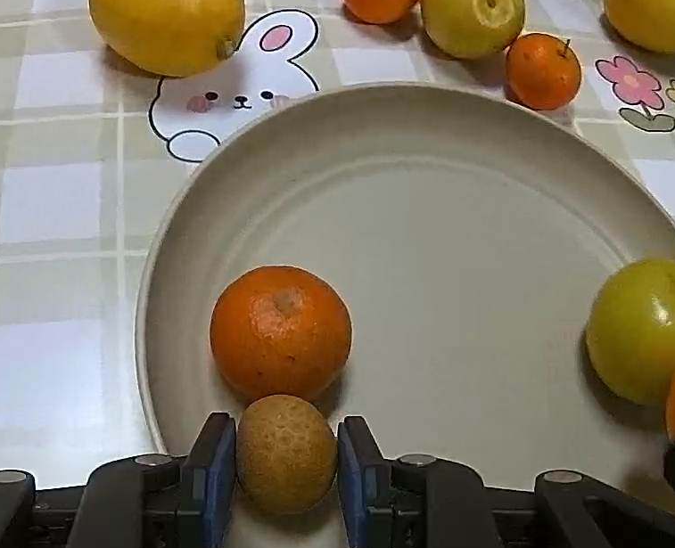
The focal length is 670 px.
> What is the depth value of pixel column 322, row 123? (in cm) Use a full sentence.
Looking through the camera, pixel column 322, row 123 is about 22.0 cm away.
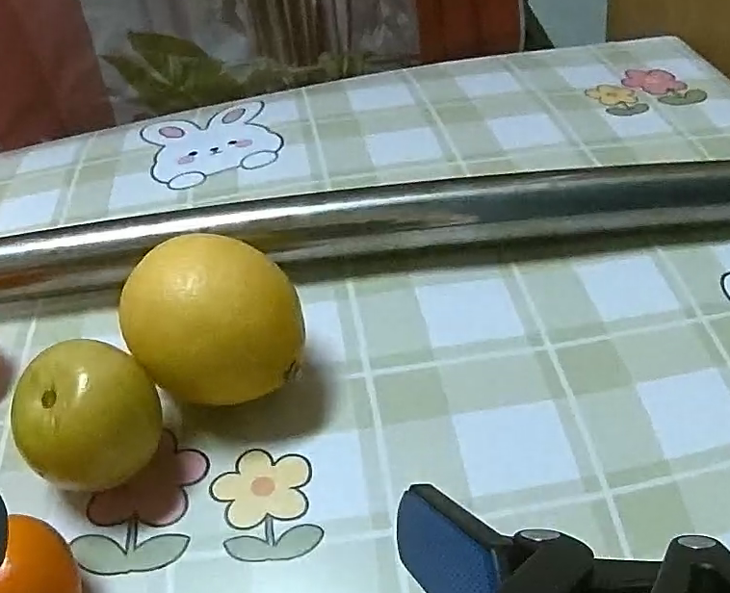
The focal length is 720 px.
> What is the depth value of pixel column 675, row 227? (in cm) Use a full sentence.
Looking through the camera, pixel column 675, row 227 is about 30.5 cm away.
